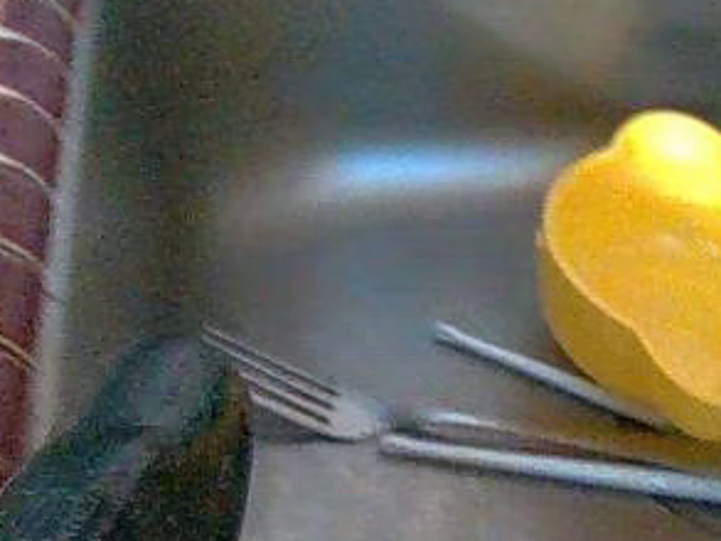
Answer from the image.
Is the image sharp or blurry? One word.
Blurry
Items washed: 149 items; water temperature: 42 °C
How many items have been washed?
149 items have been washed.
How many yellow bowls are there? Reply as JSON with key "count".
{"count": 1}
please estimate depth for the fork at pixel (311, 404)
0.320 m
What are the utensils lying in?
A metal sink
